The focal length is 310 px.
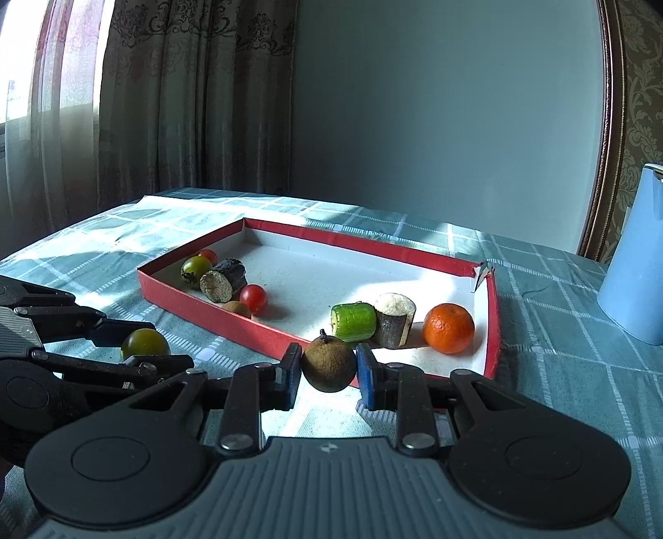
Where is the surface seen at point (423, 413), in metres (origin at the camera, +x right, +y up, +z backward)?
(0.023, -0.033, -0.067)

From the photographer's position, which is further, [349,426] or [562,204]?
[562,204]

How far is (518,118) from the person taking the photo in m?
0.77

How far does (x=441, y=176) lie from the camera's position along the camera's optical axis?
39.47 inches

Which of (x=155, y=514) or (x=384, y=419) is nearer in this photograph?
(x=155, y=514)

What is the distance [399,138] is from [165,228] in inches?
35.17

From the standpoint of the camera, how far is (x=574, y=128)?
65.3 centimetres

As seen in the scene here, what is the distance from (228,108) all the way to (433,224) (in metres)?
0.84

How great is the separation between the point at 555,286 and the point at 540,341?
0.17 meters

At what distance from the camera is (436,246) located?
1.426 ft

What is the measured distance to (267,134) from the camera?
1.25m

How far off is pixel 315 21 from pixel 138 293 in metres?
1.35

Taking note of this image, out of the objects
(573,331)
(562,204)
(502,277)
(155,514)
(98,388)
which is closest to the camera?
(155,514)

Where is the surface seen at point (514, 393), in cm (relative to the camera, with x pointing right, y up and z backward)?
(5.2, -3.3, -7.1)

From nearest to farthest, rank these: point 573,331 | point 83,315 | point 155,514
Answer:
point 155,514, point 83,315, point 573,331

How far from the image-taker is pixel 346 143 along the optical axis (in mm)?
1161

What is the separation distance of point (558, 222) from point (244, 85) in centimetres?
126.1

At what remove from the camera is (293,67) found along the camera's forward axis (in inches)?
45.31

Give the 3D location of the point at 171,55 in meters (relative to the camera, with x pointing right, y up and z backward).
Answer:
(-0.481, 0.682, -0.687)

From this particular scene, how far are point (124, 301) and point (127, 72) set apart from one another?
0.92 meters

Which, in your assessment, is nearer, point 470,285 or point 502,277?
point 470,285

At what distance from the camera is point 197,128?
926 millimetres

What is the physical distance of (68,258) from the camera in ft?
1.11
